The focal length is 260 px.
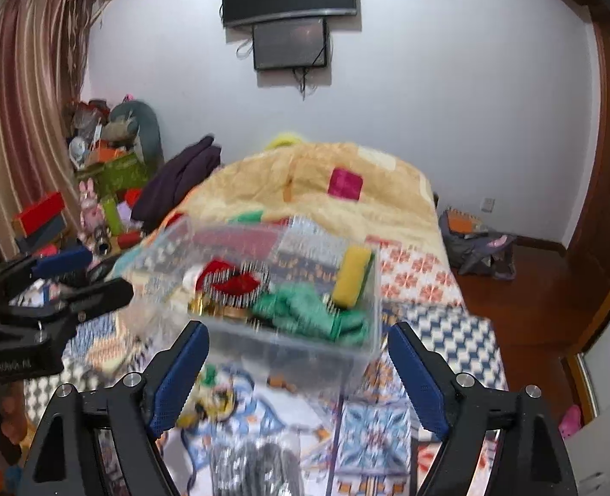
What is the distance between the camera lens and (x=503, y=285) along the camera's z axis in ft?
3.66

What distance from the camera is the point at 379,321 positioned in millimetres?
198

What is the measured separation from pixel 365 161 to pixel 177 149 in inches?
56.26

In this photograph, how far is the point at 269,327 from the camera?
0.738 feet

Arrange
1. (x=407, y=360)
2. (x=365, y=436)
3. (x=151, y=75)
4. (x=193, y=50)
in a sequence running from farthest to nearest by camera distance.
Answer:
(x=151, y=75), (x=193, y=50), (x=365, y=436), (x=407, y=360)

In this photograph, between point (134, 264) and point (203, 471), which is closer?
point (203, 471)

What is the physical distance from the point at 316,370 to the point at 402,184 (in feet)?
2.03

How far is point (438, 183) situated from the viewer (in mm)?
1402

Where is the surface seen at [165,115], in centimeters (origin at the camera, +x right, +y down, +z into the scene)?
(-92.4, -90.1, 144.5)

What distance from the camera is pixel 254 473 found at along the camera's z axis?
13.6 centimetres

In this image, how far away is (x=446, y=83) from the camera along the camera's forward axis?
107.4cm

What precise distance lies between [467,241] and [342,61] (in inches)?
44.26

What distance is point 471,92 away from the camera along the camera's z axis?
41.53 inches

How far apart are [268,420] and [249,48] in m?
1.62

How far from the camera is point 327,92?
125.4cm

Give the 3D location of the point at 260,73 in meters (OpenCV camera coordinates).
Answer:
(-0.240, -0.983, 1.241)

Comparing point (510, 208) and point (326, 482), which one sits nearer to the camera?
point (326, 482)

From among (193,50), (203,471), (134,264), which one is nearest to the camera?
(203,471)

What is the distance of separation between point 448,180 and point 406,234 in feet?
3.53

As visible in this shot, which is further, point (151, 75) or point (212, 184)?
point (151, 75)

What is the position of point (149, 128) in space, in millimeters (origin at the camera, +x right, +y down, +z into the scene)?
(-1009, -796, 1401)

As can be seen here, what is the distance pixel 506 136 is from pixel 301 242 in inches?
62.28

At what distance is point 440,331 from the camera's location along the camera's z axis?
27.5 cm
